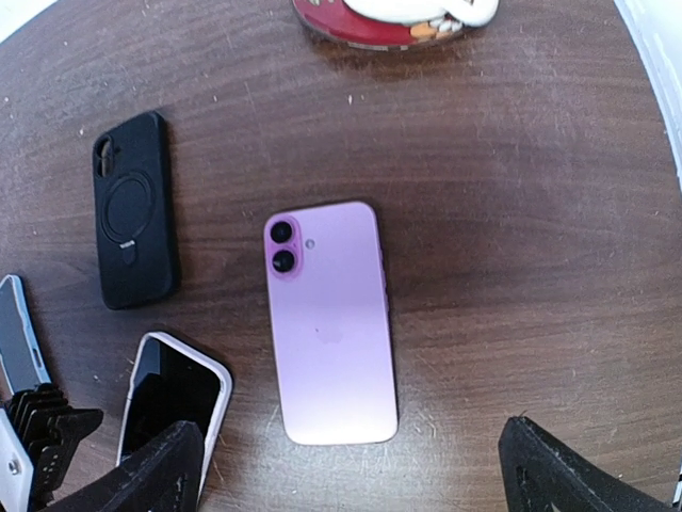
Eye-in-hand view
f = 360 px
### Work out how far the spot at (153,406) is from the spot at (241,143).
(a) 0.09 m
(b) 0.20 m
(b) 0.20 m

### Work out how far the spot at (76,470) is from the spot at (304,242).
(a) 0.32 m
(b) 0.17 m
(a) 0.32 m

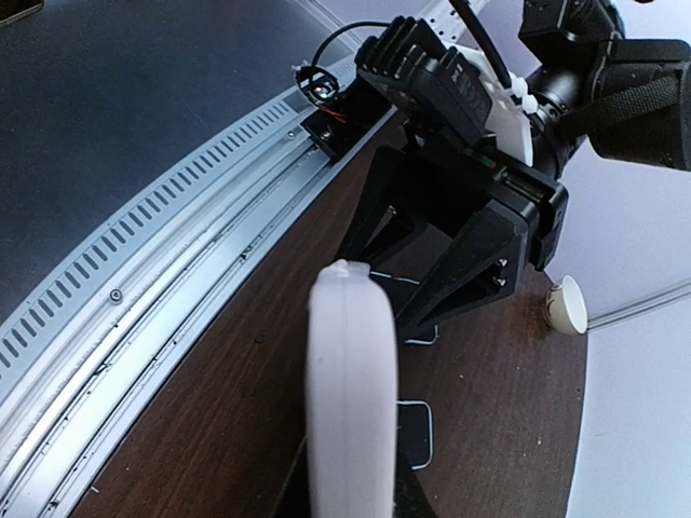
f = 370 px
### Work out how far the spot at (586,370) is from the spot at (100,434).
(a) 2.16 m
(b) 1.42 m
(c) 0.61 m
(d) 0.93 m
(d) 0.93 m

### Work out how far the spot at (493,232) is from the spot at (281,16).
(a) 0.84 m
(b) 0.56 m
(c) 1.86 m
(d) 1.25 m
(b) 0.56 m

